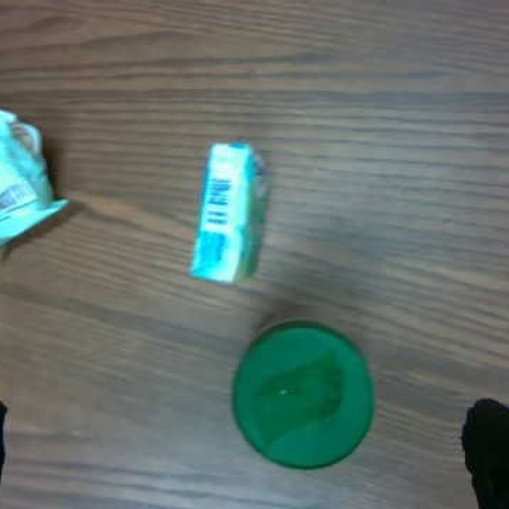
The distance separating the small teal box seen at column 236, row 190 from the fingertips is 16.5 cm.
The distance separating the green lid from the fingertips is 11.8 cm.
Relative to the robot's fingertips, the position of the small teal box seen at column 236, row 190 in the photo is higher.
